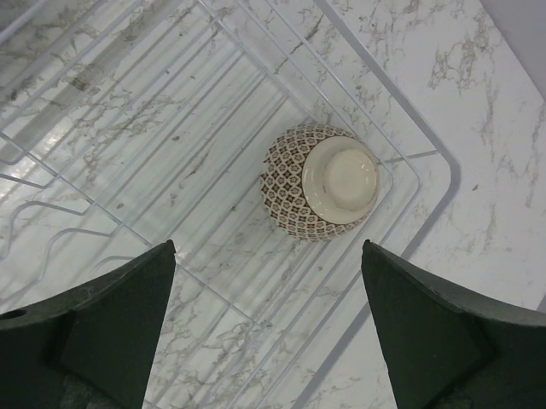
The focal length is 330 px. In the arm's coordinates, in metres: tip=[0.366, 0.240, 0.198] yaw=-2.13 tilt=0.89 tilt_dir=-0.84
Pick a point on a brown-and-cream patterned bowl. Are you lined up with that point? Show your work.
Brown-and-cream patterned bowl: at (320, 181)
Going straight down, the gripper lands at: (207, 223)
Offset right in the picture ≈ 0.076 m
Offset up in the picture ≈ 0.038 m
Picture right, in the arm's axes = (cos(yaw), sin(yaw)) = (cos(-2.13), sin(-2.13)) = (-0.531, -0.848)
Picture up, in the arm's axes = (-sin(yaw), cos(yaw)) = (0.848, -0.531)
Move = offset right × picture right + offset up × picture up = 0.076 × (-0.531, -0.848) + 0.038 × (0.848, -0.531) = (-0.008, -0.085) m
Target = tip + move = (0.366, 0.240) + (-0.008, -0.085) = (0.358, 0.155) m
Length of the move = √((-0.008)² + (-0.085)²) = 0.085 m
Lined up (within 0.02 m)? 0.085 ≥ 0.02, so no
